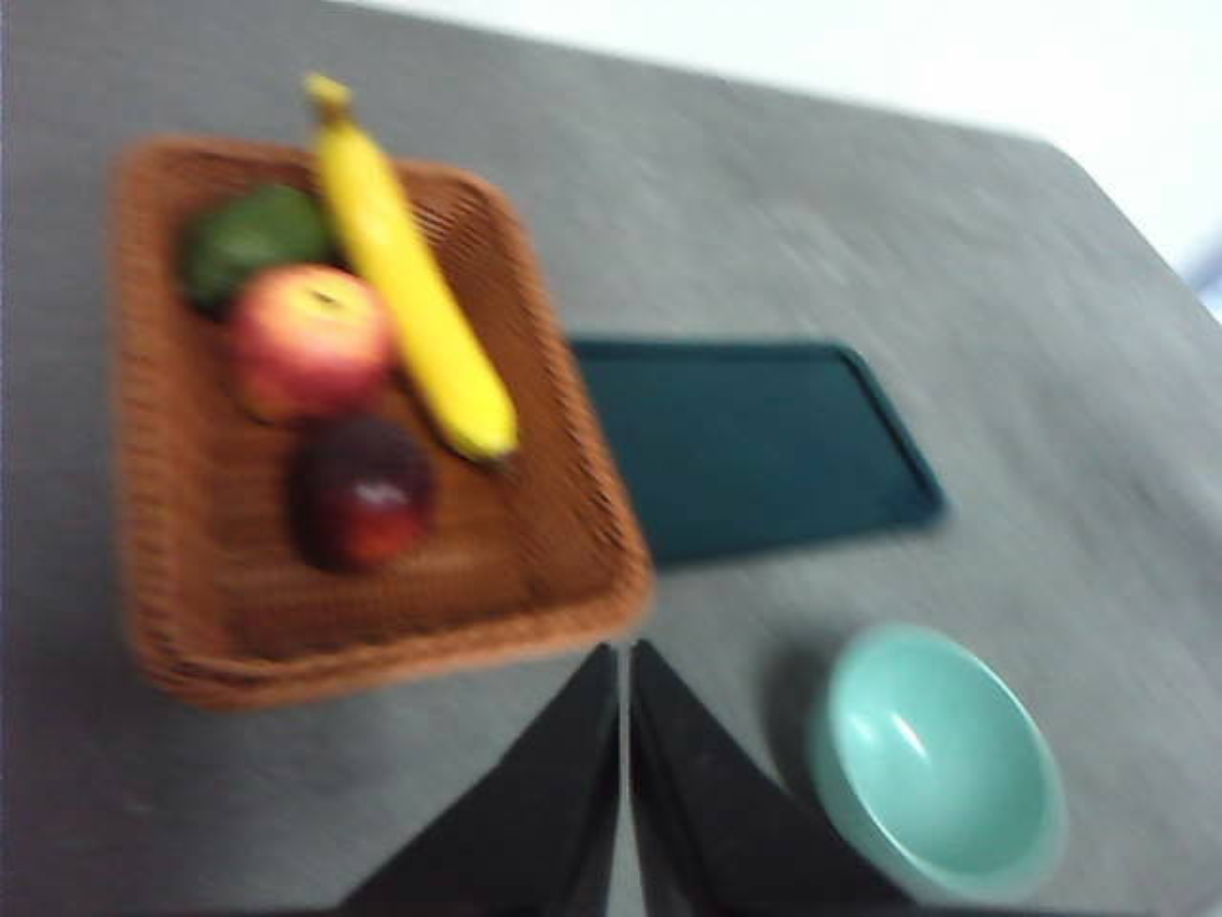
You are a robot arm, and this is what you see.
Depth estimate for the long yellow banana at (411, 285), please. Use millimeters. approx. 429 mm
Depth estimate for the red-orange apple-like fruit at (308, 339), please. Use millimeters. approx. 367 mm
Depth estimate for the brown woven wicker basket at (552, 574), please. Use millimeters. approx. 402 mm
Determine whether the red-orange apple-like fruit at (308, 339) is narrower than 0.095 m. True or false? true
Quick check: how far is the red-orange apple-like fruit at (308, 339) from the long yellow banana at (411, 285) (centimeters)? approx. 7.6 cm
